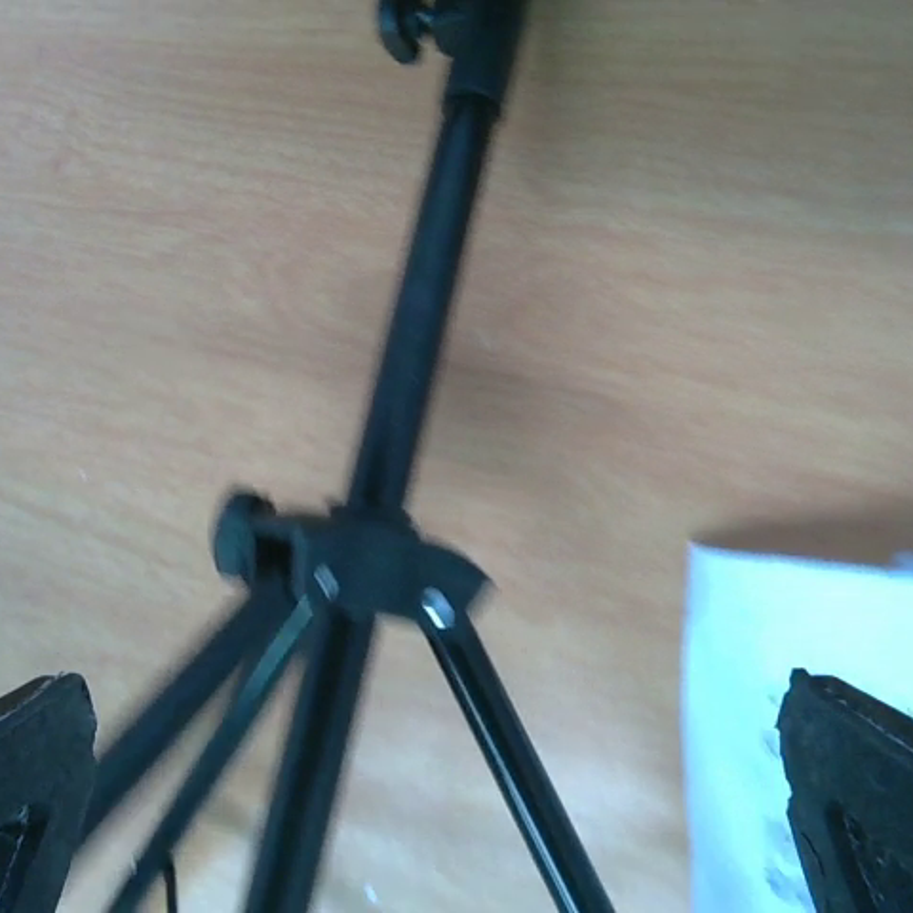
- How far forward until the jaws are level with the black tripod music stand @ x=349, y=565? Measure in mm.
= 81
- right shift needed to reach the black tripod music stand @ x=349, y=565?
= No.
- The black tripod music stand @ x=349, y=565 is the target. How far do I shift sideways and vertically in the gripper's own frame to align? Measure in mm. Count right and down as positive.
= [-21, 33]
